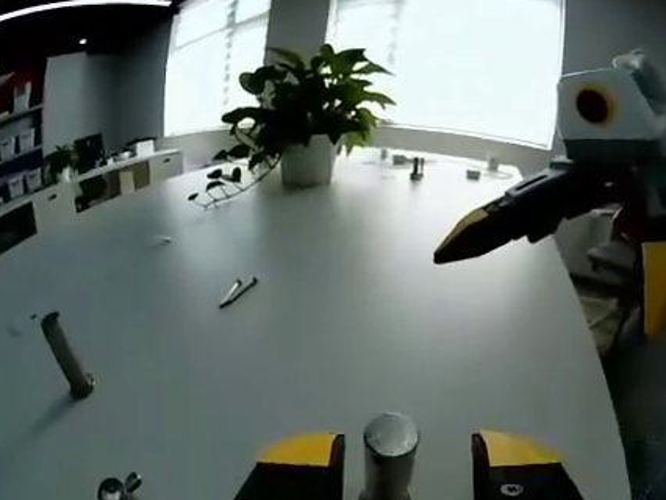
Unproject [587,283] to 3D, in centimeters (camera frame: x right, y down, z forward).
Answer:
(169.3, 18.5, 174.4)

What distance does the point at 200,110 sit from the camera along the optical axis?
327.1cm

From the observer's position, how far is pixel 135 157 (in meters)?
2.98

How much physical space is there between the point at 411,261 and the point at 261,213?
0.32 metres

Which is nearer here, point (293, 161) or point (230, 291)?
point (230, 291)

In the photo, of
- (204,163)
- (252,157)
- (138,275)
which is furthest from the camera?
(204,163)

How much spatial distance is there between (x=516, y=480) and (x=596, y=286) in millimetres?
2317

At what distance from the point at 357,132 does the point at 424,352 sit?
2.077ft

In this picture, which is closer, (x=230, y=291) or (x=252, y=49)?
(x=230, y=291)

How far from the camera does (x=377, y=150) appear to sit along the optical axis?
5.412ft

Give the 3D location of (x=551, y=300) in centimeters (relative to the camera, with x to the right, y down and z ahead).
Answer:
(23.4, 5.1, 29.9)

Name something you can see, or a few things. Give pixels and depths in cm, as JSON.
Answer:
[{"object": "potted plant", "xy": [307, 114], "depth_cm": 69.4}, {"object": "upright metal pin", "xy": [385, 463], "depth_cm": 9.5}]

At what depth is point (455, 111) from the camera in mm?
2054

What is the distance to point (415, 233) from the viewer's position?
491mm

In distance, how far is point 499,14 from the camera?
5.410 feet

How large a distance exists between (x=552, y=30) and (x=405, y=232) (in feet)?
7.24

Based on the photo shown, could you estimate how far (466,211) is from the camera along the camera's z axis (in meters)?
0.63

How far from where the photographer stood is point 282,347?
9.80 inches
